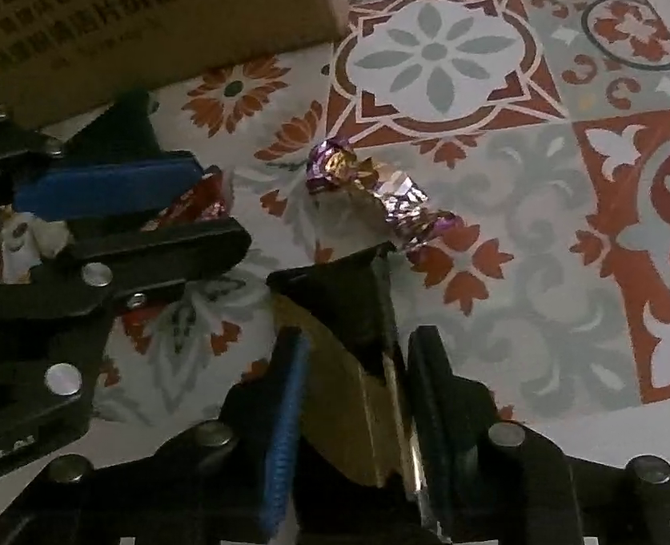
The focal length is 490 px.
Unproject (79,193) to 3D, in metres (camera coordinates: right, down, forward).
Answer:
(-0.073, -0.020, 0.126)

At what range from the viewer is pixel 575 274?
13.0cm

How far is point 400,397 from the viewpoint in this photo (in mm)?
112

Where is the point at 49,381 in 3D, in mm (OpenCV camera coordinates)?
(-52, 21, 78)

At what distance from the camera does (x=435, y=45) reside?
7.39 inches

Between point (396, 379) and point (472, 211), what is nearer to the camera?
point (396, 379)

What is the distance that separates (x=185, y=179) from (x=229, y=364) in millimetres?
59

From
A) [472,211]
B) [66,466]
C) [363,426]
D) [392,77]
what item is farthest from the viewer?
[392,77]

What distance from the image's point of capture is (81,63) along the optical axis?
0.21 m

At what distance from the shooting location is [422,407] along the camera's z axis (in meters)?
0.09

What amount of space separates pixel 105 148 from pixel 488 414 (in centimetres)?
18.8

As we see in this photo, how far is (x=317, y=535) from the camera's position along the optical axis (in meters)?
0.12

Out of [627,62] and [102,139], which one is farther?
[102,139]

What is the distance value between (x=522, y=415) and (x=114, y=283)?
0.10 meters

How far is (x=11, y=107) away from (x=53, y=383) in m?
0.23

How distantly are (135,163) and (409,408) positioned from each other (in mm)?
100

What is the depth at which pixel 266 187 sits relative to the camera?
17.7 cm

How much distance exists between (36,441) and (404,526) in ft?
0.27

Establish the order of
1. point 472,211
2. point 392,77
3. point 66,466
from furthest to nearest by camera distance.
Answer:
point 392,77
point 472,211
point 66,466

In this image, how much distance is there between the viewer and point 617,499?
0.07 metres

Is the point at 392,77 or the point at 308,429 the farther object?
the point at 392,77

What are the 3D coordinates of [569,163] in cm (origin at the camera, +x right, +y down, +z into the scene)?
(7.7, -3.4, 14.6)

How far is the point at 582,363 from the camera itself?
0.12 m
